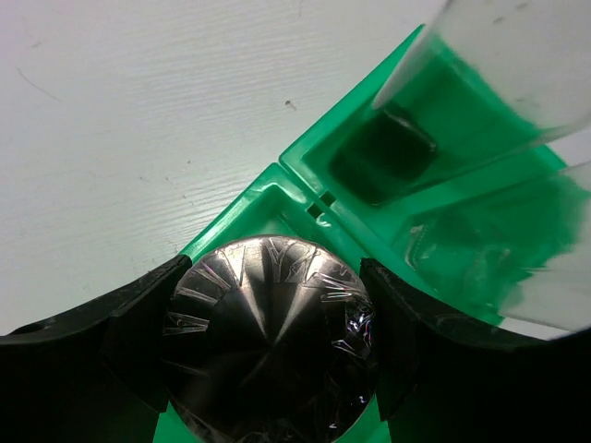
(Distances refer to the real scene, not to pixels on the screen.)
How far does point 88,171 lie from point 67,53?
0.09 m

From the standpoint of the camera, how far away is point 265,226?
0.744 ft

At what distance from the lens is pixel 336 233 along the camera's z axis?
0.20m

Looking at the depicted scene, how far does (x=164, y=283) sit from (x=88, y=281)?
181 millimetres

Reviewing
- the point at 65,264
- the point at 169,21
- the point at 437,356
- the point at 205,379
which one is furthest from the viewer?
the point at 169,21

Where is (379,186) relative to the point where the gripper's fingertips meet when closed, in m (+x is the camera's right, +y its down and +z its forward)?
(0.069, -0.043, 0.104)

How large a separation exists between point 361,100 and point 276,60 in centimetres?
11.4

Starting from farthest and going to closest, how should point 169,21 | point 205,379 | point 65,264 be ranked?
point 169,21 → point 65,264 → point 205,379

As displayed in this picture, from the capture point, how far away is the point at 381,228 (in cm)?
27.4

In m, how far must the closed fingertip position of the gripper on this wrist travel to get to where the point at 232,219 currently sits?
0.05

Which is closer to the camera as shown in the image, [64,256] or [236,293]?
[236,293]

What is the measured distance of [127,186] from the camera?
0.27m

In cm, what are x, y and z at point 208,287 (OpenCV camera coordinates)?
(-2.4, 1.8, 10.7)

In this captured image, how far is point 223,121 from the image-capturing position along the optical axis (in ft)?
0.91

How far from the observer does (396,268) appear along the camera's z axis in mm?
195

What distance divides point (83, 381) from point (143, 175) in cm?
22.0

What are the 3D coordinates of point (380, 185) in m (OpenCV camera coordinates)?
(0.064, -0.028, 0.251)

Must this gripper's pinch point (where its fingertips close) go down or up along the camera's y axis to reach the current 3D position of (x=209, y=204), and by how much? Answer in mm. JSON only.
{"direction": "up", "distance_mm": 32}

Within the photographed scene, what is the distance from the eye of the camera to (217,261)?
0.11m

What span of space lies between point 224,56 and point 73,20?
119 mm

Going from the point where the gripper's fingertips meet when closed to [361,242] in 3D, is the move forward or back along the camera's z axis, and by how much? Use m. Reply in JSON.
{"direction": "forward", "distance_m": 0.046}

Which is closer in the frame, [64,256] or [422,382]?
[422,382]

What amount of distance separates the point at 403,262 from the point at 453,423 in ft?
0.43

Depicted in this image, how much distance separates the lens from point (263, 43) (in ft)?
0.93

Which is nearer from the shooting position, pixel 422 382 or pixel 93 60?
pixel 422 382

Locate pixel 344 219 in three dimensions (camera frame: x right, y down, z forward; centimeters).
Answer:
(3.0, -0.3, 19.6)

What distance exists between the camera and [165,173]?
10.62 inches
